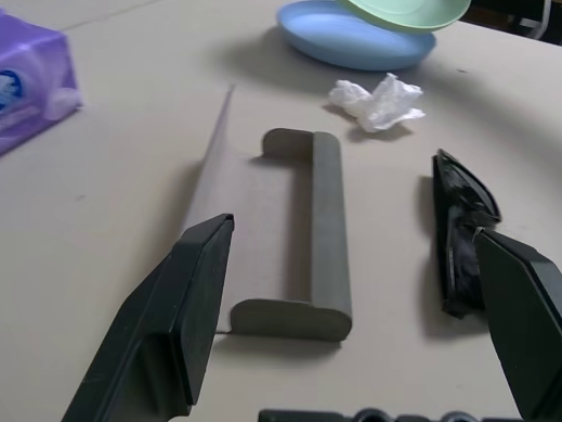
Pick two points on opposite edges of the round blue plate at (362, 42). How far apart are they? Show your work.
Real span ≈ 17.2 cm
Opposite edges: (277, 14), (419, 61)
Span in pixels = √((419 − 277)² + (61 − 14)²) = 150 px
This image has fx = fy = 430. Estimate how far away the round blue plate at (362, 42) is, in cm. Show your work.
Distance from the camera = focal length × real span / span in pixels = 430 × 17.2 / 150 = 49.3 cm
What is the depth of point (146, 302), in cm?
8.3
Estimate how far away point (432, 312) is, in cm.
23.6
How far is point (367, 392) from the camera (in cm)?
19.6
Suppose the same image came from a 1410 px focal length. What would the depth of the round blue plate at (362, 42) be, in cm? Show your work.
Distance from the camera = focal length × real span / span in pixels = 1410 × 17.2 / 150 = 161.7 cm
